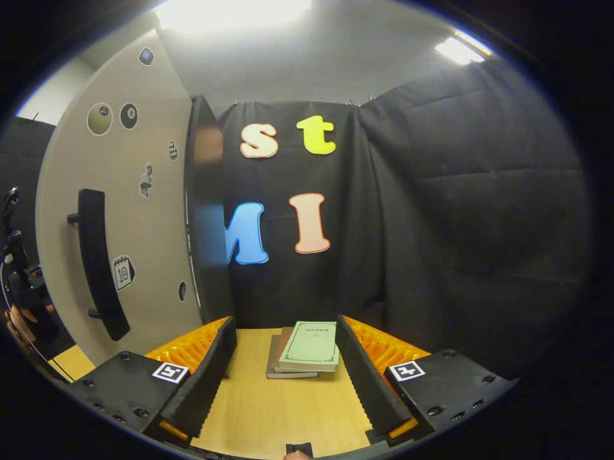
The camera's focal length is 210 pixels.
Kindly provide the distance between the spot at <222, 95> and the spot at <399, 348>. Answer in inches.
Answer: 56.5
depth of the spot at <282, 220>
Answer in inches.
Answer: 36.2
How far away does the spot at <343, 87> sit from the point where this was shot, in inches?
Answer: 42.3
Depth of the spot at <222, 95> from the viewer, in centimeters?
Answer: 92.0
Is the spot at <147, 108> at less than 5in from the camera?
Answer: no
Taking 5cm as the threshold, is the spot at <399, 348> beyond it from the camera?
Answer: yes
